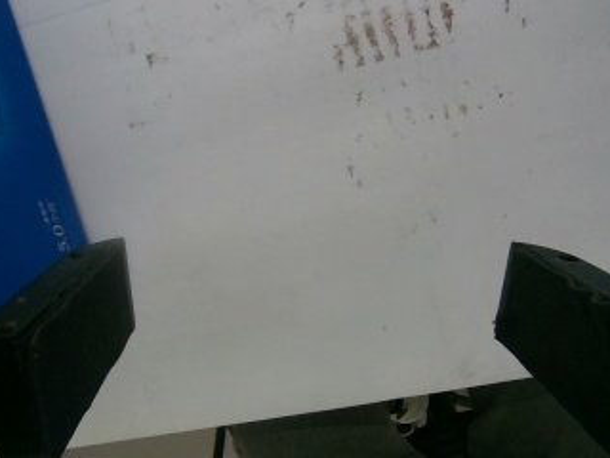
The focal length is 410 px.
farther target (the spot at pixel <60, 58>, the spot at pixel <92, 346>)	The spot at pixel <60, 58>.
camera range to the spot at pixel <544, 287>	83 mm.
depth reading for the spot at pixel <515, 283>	92 mm.
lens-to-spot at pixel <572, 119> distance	260 mm.
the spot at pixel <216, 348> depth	286 mm.
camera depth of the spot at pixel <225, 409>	294 mm.
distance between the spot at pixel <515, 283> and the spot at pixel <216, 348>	233 mm.
